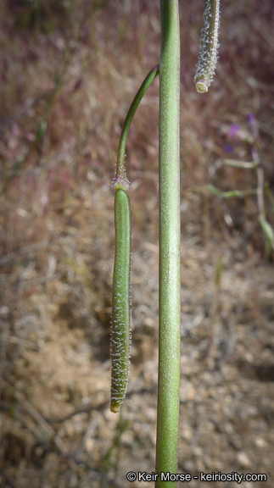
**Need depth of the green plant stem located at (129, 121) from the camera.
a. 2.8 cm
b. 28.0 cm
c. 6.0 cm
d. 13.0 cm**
c

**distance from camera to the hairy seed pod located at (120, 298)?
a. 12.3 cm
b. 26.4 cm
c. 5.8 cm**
c

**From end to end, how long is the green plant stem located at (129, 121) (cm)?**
1.3 cm.

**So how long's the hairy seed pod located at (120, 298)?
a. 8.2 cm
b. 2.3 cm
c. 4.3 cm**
b

